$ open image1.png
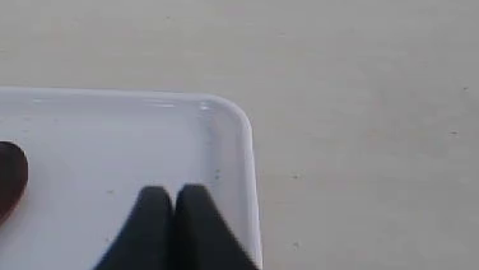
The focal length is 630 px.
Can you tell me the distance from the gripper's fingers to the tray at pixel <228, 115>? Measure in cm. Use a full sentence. From the fingertips, the distance to the tray at pixel <228, 115> comes to 27.9 cm.
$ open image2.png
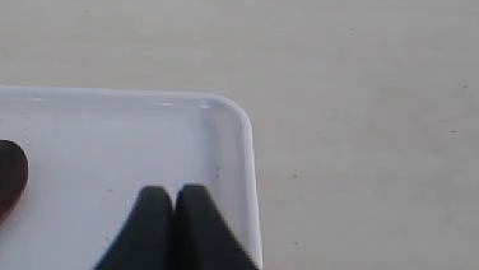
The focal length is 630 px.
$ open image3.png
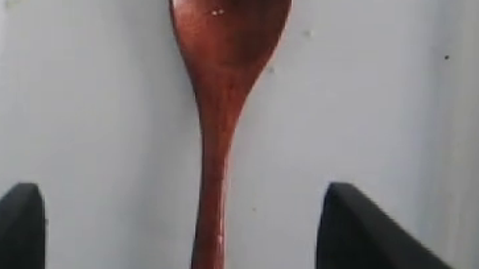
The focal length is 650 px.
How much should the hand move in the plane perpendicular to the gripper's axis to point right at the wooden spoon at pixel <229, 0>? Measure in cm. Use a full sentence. To aim the arm at the wooden spoon at pixel <229, 0>, jog it 1.6 cm right and 1.5 cm up.
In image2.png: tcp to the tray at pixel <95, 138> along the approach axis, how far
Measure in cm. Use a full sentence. Along where the gripper points, the separation between its tips and the tray at pixel <95, 138> is 24.3 cm.
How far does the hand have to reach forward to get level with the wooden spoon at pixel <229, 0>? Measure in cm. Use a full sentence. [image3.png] Along the gripper's pointing direction, the wooden spoon at pixel <229, 0> lies ahead of the fingertips by 11.3 cm.
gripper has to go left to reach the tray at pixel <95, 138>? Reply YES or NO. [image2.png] YES
